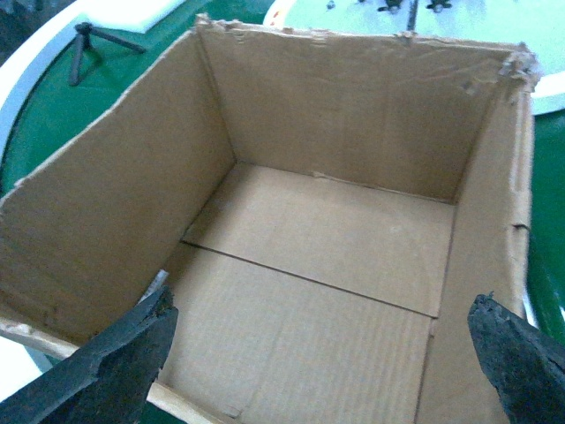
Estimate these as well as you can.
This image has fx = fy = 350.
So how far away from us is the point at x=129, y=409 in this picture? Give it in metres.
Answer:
0.082
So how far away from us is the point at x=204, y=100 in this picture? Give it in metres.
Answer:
0.405
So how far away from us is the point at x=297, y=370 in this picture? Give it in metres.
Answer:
0.327
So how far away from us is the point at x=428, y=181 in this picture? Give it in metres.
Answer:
0.407
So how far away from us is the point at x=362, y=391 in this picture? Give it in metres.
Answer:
0.310
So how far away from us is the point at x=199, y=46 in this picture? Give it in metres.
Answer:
0.378
